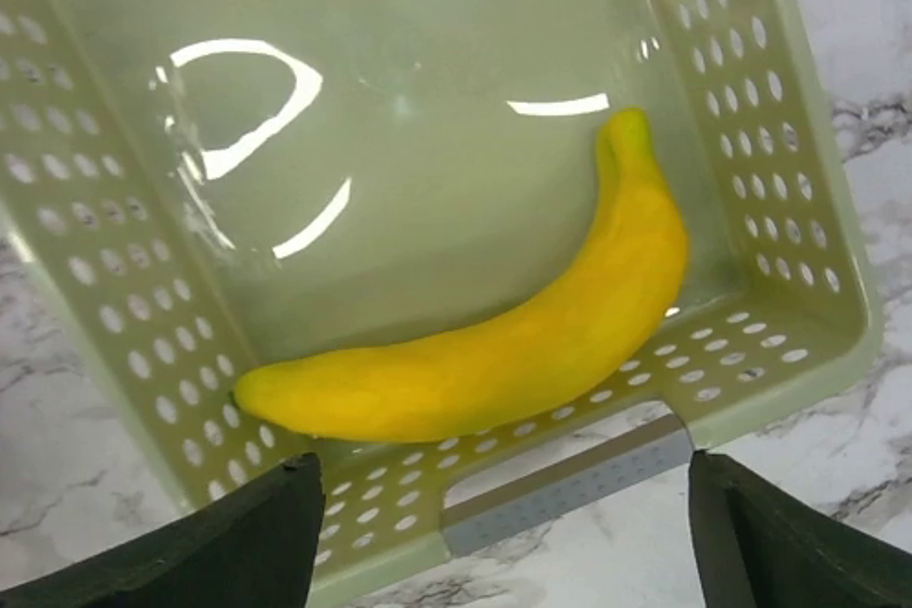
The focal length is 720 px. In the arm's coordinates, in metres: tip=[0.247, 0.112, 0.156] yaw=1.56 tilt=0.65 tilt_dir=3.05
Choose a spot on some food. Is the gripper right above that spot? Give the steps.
Food: pixel (508, 367)
Going straight down, the gripper lands at: (504, 396)
Offset right in the picture: about 0.002 m
Offset up in the picture: about 0.008 m
Picture right, in the arm's axes = (cos(yaw), sin(yaw)) = (cos(1.56), sin(1.56)) = (0.011, 1.000)
Picture up, in the arm's axes = (-sin(yaw), cos(yaw)) = (-1.000, 0.011)
Move = offset right * picture right + offset up * picture up = 0.002 * (0.011, 1.000) + 0.008 * (-1.000, 0.011) = (-0.008, 0.002) m
New position = tip + move = (0.247, 0.112) + (-0.008, 0.002) = (0.239, 0.114) m
Distance to move = sqrt((-0.008)^2 + 0.002^2) = 0.008 m
Lined up (within 0.02 m)? 0.008 < 0.02, so yes
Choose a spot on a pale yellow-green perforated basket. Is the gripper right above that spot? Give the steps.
Pale yellow-green perforated basket: pixel (251, 151)
Going straight down, the gripper lands at: (504, 396)
Offset right in the picture: about -0.088 m
Offset up in the picture: about 0.077 m
Picture right, in the arm's axes = (cos(yaw), sin(yaw)) = (cos(1.56), sin(1.56)) = (0.011, 1.000)
Picture up, in the arm's axes = (-sin(yaw), cos(yaw)) = (-1.000, 0.011)
Move = offset right * picture right + offset up * picture up = -0.088 * (0.011, 1.000) + 0.077 * (-1.000, 0.011) = (-0.078, -0.087) m
New position = tip + move = (0.247, 0.112) + (-0.078, -0.087) = (0.169, 0.025) m
Distance to move = sqrt((-0.078)^2 + (-0.087)^2) = 0.117 m
Lined up (within 0.02 m)? 0.117 >= 0.02, so no
